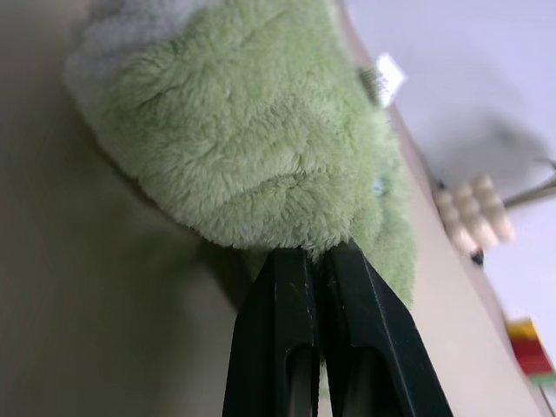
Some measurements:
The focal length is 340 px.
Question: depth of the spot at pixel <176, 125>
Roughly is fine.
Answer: ~3in

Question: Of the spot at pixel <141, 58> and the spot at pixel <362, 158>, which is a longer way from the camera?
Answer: the spot at pixel <362, 158>

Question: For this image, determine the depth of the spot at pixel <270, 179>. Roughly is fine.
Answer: ~3in

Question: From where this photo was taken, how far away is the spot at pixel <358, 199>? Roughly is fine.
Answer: ~4in

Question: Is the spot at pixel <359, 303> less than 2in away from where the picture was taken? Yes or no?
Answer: no

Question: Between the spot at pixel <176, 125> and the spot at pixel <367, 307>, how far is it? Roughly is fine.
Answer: ~2in

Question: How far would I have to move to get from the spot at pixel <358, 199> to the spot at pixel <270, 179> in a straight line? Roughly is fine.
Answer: ~1in

